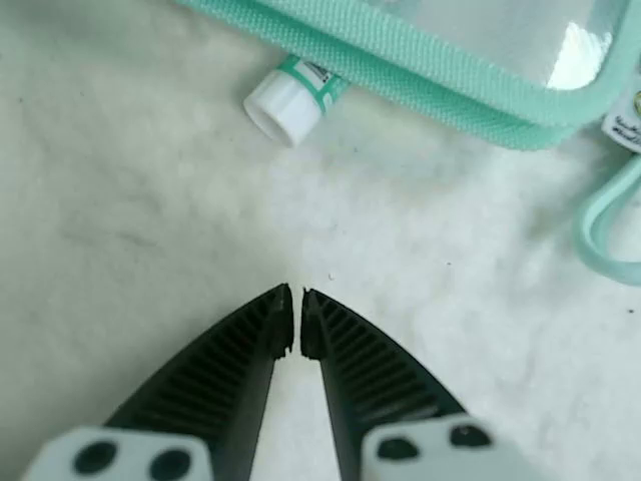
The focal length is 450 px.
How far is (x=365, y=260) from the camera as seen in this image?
0.485 ft

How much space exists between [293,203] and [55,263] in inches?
2.94

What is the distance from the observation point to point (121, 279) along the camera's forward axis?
14.0cm

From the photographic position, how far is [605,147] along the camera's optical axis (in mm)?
162

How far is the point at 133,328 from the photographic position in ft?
0.457

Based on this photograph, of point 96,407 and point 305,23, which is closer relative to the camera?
point 305,23

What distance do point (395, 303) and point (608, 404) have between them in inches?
3.23

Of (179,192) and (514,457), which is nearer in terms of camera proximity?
(514,457)

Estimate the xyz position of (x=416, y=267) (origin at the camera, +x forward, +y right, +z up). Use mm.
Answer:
(150, 28, -9)

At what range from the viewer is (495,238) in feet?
0.506

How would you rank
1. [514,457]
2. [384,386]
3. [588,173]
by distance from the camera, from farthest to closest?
[588,173], [384,386], [514,457]

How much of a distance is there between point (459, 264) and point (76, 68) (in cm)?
14.0

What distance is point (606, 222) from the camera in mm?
154

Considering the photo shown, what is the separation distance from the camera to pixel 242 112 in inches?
5.83

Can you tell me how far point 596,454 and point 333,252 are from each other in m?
0.113

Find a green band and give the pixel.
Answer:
(318, 83)

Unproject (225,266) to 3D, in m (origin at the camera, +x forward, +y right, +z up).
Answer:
(0.144, -0.034, -0.008)

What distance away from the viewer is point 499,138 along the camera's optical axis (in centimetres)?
12.1
